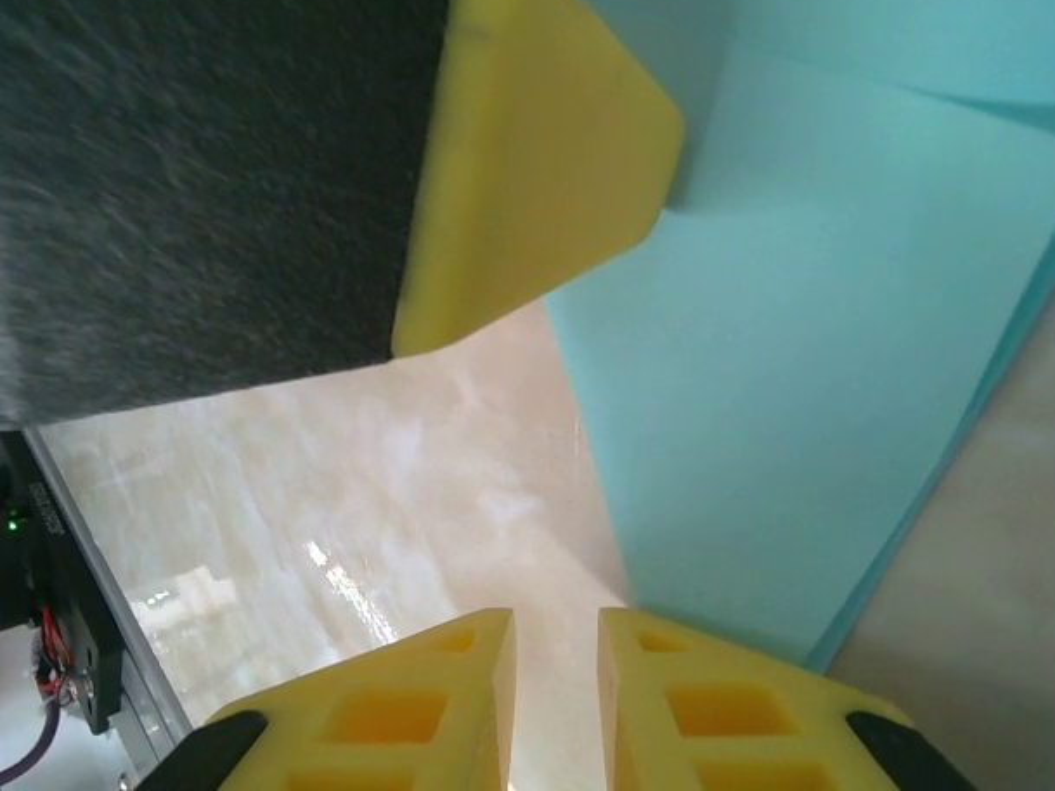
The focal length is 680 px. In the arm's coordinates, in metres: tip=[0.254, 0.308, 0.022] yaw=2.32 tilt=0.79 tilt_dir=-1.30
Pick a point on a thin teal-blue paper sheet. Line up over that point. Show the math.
Thin teal-blue paper sheet: pixel (787, 362)
Where the gripper would land: (611, 611)
Error right in the picture ≈ 0.027 m
Error up in the picture ≈ 0.039 m
Picture right, in the arm's axes = (cos(yaw), sin(yaw)) = (cos(2.32), sin(2.32)) = (-0.681, 0.732)
Picture up, in the arm's axes = (-sin(yaw), cos(yaw)) = (-0.732, -0.681)
Move = error right × picture right + error up × picture up = 0.027 × (-0.681, 0.732) + 0.039 × (-0.732, -0.681) = (-0.047, -0.007) m
New position = tip + move = (0.254, 0.308) + (-0.047, -0.007) = (0.207, 0.301) m
Length of the move = √((-0.047)² + (-0.007)²) = 0.048 m
Already lined up (within 0.02 m)? 0.048 ≥ 0.02, so no
